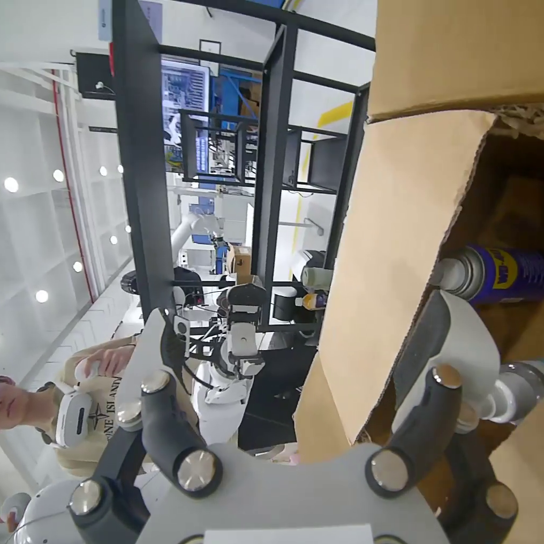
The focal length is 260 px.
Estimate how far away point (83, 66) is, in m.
2.43
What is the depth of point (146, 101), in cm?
58.2
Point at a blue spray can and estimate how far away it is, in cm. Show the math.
Pixel: (511, 273)
Edge pixels: (497, 302), (501, 248)
Span in the image = sqrt((501 - 497)^2 + (302 - 248)^2) = 54 px
Real span ≈ 4.2 cm
Distance from the camera = focal length * real span / span in the image = 260 * 4.2 / 54 = 20.2 cm
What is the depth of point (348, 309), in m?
0.23
